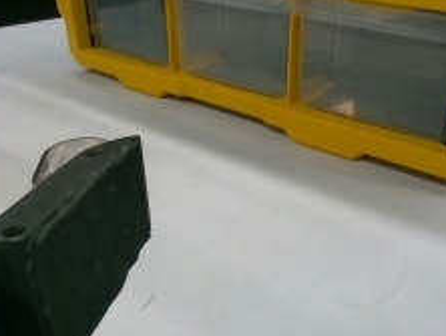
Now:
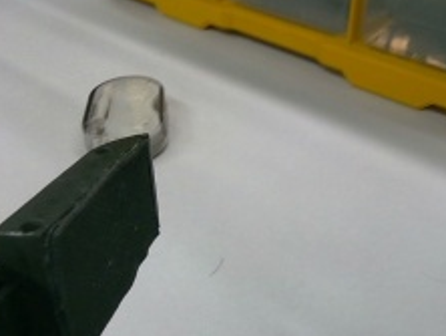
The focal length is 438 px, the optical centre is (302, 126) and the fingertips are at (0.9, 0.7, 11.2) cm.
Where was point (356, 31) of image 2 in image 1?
[294, 92]
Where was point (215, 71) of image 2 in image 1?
[168, 133]
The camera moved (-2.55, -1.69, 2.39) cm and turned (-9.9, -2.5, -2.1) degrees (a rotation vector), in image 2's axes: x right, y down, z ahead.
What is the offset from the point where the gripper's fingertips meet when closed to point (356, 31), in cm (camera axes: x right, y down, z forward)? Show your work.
In image 1: (294, 92)
Lens distortion: small
Corrected for the turn = (294, 92) rotated by (9.9, 2.5, 2.1) degrees = (316, 14)
Parallax in x = 316 - 356 = -40 px
Pixels from centre = 316 - 302 = 14 px
Depth = (focal length * move right - pixels from centre * move ahead) / parallax = (438 * (-2.55) - 14 * 2.39) / (-40) = (-1116.9 - 33.46) / (-40) = -1150.36 / (-40) = 28.8 cm
Right of the camera = (x - centre x) * depth / focal length = (356 - 302) * 28.8 / 438 = 3.6 cm
Down from the camera = (y - centre y) * depth / focal length = (31 - 126) * 28.8 / 438 = -6.2 cm
From the fingertips = (right, down, depth) - fingertips = (3.6, -6.2, 28.8) - (0.9, 0.7, 11.2) = (2.7, -6.9, 17.6) cm
If I closed now, would that point be between the fingertips? no
